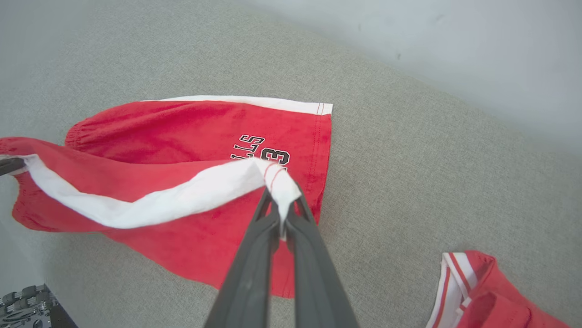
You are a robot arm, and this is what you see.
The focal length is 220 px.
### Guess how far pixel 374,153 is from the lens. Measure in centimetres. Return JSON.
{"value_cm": 24}

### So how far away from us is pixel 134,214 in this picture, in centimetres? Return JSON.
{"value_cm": 13}

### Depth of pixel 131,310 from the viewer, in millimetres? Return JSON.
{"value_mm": 219}

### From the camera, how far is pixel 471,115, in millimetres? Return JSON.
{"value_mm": 267}

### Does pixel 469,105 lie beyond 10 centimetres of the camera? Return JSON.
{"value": true}

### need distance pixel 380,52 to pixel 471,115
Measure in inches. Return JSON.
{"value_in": 9}

